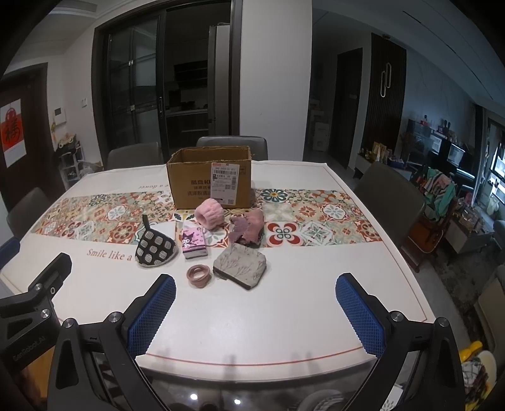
**Question:** Next, the distance between the black spotted pot holder near (x=157, y=248) and the pink tissue pack near (x=193, y=243). A rough figure will do.
**Answer:** 83 millimetres.

**Question:** Looking at this photo, is the brown cardboard box or the pink tissue pack farther from where the picture was taken?
**Answer:** The brown cardboard box.

**Question:** The patterned tile runner near (x=299, y=217) to the brown cardboard box near (x=188, y=167), how far? A rough figure will do.
**Answer:** 334 millimetres.

**Question:** I'm curious how wide the pink tissue pack is. A rough figure will do.
**Answer:** 52 millimetres.

**Question:** So which is further, the patterned tile runner or the black spotted pot holder?
**Answer:** The patterned tile runner.

